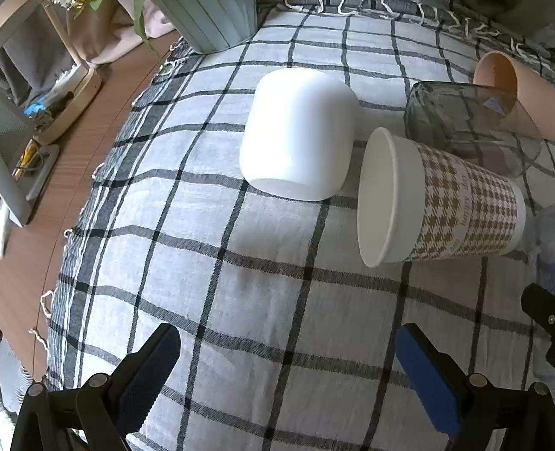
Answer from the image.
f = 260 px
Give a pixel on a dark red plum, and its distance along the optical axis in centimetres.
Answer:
not in this picture
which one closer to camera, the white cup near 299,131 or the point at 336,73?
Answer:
the white cup near 299,131
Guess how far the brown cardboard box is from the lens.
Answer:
not visible
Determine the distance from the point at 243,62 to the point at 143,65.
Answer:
roughly 21.8 centimeters
